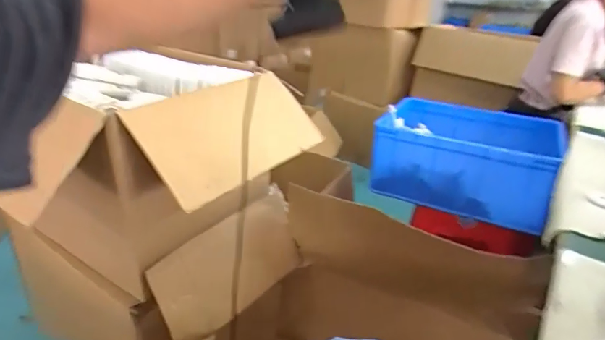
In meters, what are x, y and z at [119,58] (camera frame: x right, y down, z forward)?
(-0.533, -0.326, 1.189)

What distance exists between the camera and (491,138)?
56.20 inches

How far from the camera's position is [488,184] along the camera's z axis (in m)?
1.156

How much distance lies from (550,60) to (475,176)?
680 millimetres

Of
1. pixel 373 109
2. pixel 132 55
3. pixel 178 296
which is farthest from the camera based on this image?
pixel 373 109

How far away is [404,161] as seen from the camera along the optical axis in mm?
1247

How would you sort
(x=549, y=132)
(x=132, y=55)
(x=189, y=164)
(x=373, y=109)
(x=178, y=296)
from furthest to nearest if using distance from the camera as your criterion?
(x=373, y=109), (x=549, y=132), (x=132, y=55), (x=178, y=296), (x=189, y=164)

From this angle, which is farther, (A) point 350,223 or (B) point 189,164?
(A) point 350,223

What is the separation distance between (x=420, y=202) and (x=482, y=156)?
243 mm

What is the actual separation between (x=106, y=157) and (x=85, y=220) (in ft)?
0.770

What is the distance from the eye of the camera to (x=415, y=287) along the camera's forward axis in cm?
110.8

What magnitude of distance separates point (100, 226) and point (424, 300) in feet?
2.748

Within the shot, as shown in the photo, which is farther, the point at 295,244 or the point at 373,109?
the point at 373,109

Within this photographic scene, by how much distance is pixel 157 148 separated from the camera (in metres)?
0.694

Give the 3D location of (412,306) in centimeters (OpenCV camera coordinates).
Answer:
(30.7, 37.9, 113.3)

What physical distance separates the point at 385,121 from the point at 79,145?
936 millimetres

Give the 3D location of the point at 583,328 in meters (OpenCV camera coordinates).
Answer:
(0.315, 0.177, 0.457)

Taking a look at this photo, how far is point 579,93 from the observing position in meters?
1.352

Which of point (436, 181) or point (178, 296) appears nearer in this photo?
point (178, 296)

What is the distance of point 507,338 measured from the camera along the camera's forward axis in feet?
3.368

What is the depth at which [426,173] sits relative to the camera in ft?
4.024

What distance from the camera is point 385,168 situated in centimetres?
129.3

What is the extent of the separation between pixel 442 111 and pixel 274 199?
2.594ft
